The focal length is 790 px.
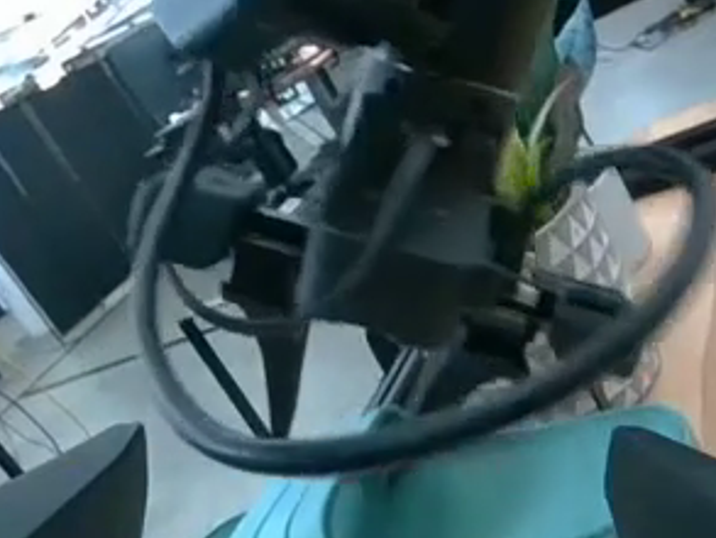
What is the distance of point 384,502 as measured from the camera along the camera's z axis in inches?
14.73

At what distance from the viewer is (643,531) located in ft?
0.319

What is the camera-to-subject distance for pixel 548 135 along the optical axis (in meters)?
0.424

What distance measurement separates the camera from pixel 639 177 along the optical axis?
70.6cm

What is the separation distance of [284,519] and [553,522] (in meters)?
0.122

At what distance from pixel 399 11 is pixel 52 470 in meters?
0.179

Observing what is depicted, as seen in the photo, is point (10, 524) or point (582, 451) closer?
point (10, 524)

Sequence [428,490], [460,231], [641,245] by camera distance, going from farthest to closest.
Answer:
1. [641,245]
2. [428,490]
3. [460,231]

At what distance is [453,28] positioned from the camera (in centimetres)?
24.4

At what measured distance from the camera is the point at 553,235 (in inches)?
16.95

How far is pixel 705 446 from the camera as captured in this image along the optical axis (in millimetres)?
410

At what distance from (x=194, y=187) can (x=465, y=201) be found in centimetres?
9.5

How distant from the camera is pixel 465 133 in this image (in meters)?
0.248

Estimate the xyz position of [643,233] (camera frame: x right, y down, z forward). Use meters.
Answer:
(0.217, -0.026, 0.620)

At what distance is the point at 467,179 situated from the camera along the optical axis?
24.5 centimetres

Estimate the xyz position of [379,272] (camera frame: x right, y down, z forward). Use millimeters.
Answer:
(6, 1, 217)

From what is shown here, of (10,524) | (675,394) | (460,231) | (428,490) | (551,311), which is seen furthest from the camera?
(675,394)

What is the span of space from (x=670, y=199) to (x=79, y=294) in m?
4.623

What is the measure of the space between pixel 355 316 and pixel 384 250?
0.85 inches

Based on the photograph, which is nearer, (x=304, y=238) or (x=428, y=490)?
(x=304, y=238)

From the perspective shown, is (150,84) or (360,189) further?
(150,84)

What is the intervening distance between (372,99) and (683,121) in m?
0.619

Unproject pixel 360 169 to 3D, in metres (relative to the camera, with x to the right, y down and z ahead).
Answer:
(0.000, -0.029, 0.237)
